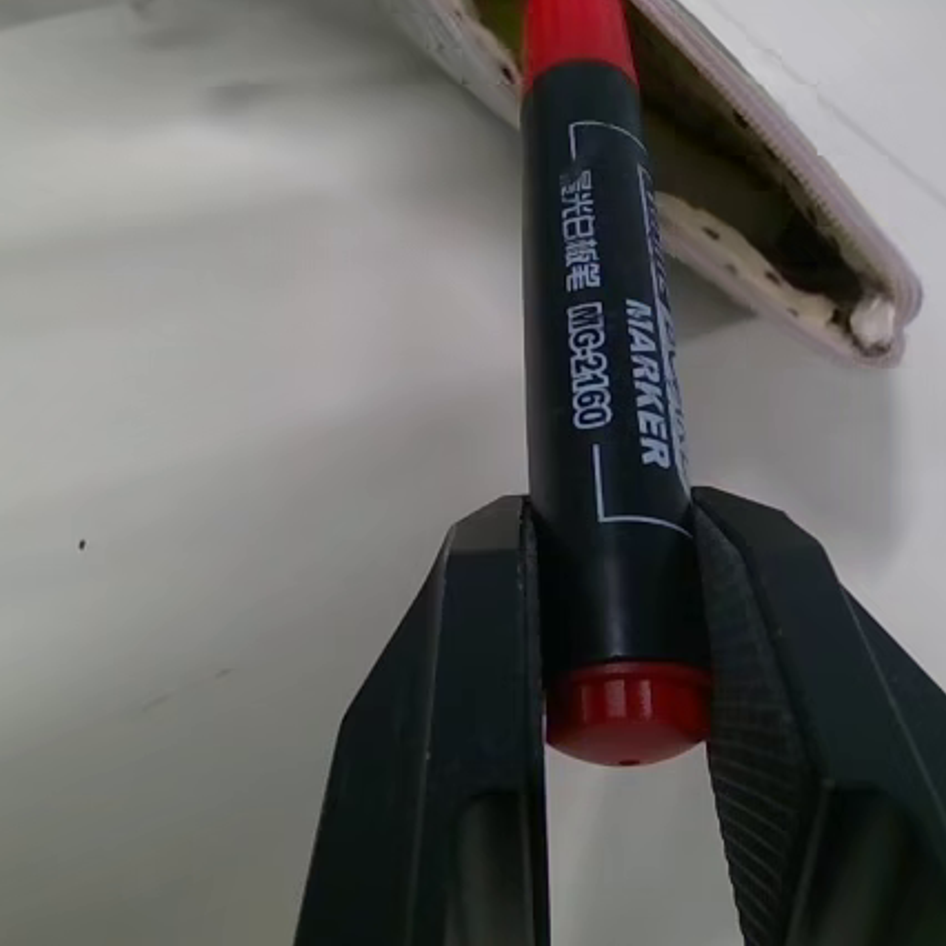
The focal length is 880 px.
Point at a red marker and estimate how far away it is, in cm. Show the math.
Location: (602, 387)
Opposite edges: (526, 367), (674, 358)
Size in pixels = √((674 − 526)² + (367 − 358)²) = 148 px
Actual size ≈ 1.7 cm
Distance = focal length × actual size ÷ size in pixels = 880 × 1.7 ÷ 148 = 10.1 cm
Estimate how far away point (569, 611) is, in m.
0.084
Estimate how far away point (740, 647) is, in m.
0.073
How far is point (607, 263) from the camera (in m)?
0.104
